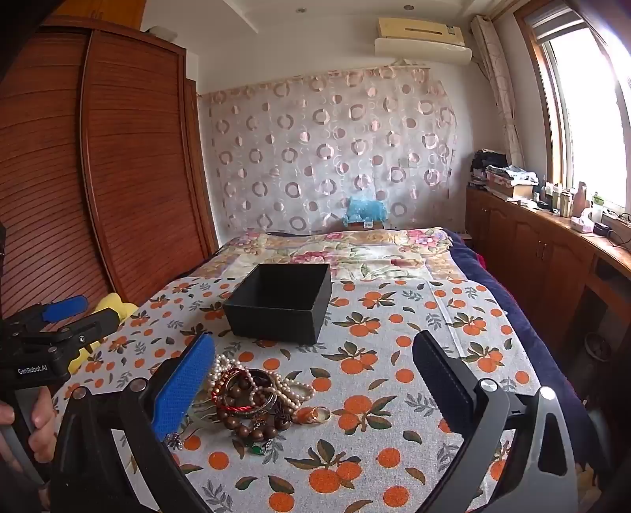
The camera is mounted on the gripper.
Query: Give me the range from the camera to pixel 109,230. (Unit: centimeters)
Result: Approx. 71.3 cm.
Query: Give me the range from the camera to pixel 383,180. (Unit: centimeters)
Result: Approx. 199.5 cm.
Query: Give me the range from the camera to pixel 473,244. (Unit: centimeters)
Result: Approx. 181.8 cm.
